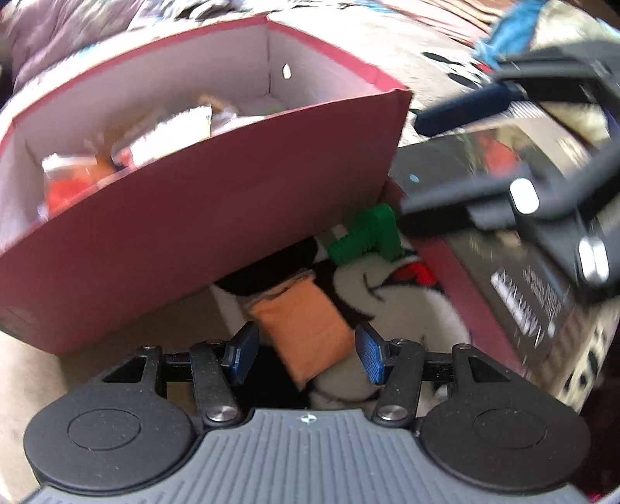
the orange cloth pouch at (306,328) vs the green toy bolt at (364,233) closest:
the orange cloth pouch
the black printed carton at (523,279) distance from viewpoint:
17.1 centimeters
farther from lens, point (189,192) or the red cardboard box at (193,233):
the red cardboard box at (193,233)
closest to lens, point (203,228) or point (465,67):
point (203,228)
